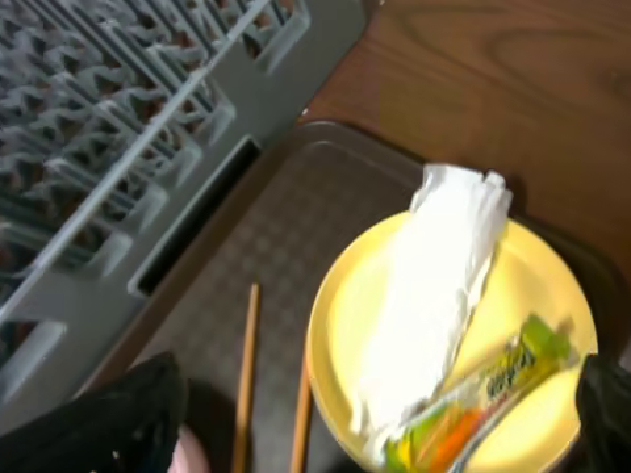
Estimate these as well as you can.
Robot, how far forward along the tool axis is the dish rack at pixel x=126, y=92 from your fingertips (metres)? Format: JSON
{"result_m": 0.336}
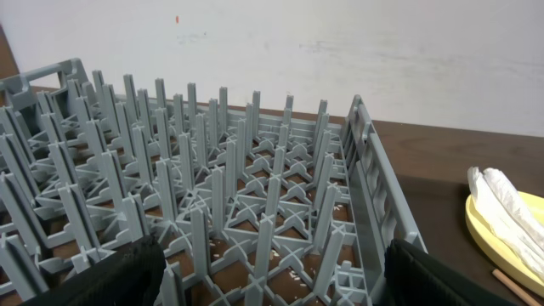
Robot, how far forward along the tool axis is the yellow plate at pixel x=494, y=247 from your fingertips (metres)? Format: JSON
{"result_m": 0.153}
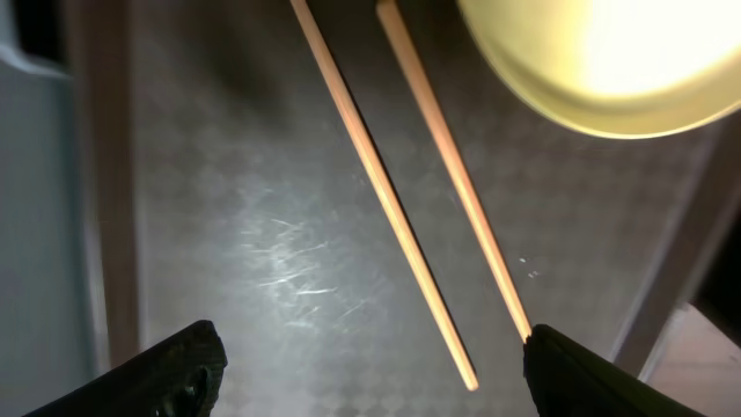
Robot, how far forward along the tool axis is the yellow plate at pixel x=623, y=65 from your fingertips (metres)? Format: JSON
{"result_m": 0.107}
